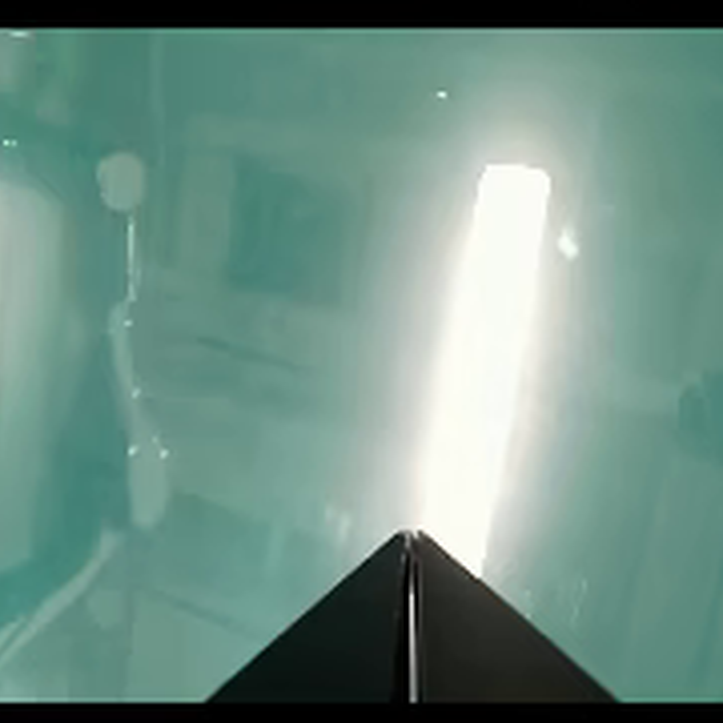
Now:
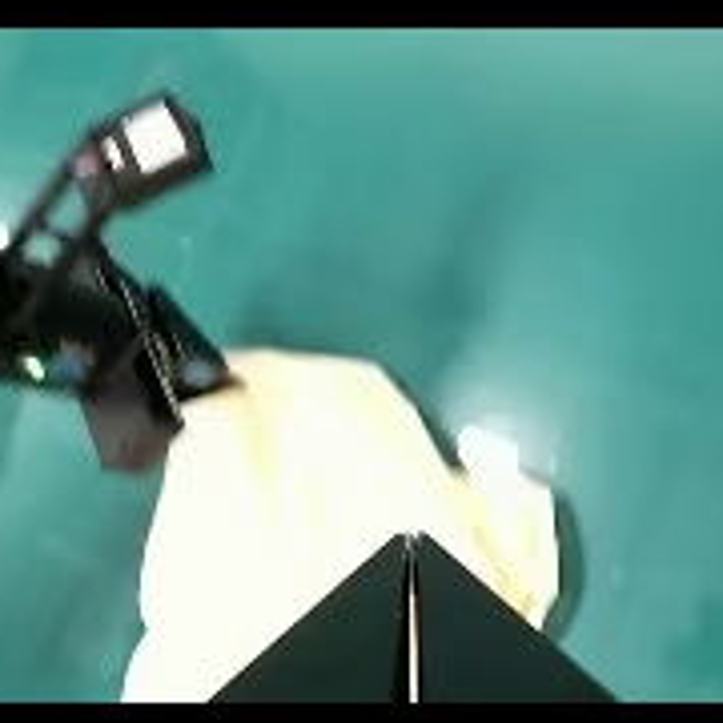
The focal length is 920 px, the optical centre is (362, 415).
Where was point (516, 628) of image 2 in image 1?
on the gripper
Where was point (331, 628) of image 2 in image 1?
on the gripper
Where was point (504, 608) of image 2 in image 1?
on the gripper
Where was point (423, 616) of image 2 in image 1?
on the gripper
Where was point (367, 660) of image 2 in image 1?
on the gripper
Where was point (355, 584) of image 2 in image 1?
on the gripper
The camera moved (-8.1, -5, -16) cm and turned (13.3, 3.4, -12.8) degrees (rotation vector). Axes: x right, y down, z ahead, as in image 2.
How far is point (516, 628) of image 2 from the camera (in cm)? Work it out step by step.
In image 1: it moves with the camera, so can't triangulate
Depth by eye ≈ 12.4 cm
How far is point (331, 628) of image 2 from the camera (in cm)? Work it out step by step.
In image 1: it moves with the camera, so can't triangulate
Depth by eye ≈ 12.4 cm
